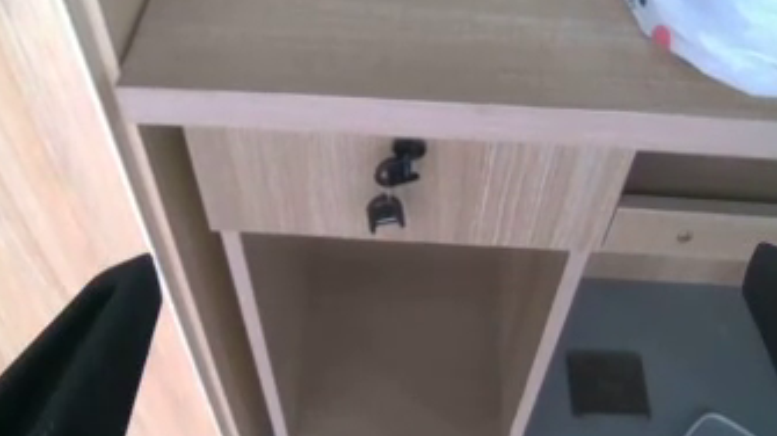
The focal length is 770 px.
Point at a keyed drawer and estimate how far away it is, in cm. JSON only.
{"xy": [293, 182], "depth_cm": 49.4}
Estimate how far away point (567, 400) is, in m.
1.091
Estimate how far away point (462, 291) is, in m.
1.048
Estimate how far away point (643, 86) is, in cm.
43.5
